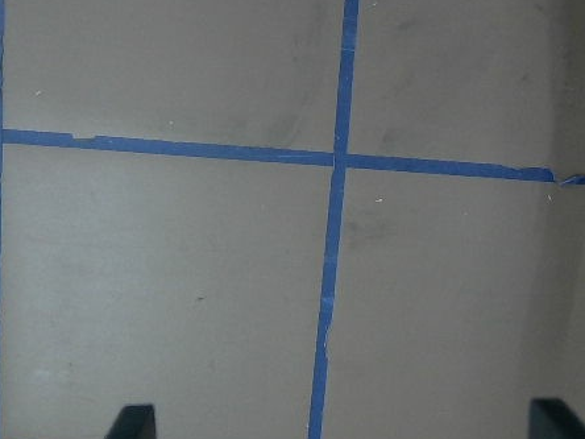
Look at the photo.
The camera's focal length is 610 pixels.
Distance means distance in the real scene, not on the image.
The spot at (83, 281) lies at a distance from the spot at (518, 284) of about 0.319 metres.
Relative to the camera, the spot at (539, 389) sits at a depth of 0.463 metres.
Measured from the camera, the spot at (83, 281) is 0.451 metres away.
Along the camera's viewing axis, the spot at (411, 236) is 0.442 metres out.
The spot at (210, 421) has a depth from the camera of 0.470 metres.
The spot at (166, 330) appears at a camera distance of 0.457 metres.
